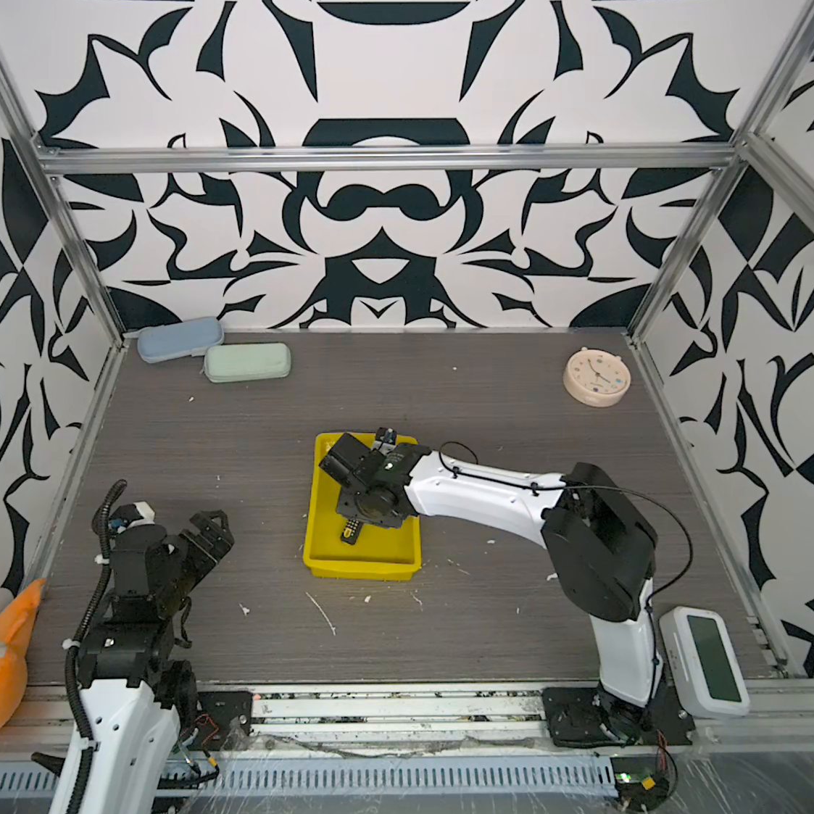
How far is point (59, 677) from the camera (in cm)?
53.5
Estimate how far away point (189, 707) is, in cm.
67.4
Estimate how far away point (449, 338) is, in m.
1.27
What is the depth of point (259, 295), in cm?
121.1
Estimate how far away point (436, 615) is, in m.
0.85
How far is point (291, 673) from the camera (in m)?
0.80
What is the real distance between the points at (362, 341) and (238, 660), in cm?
68.8
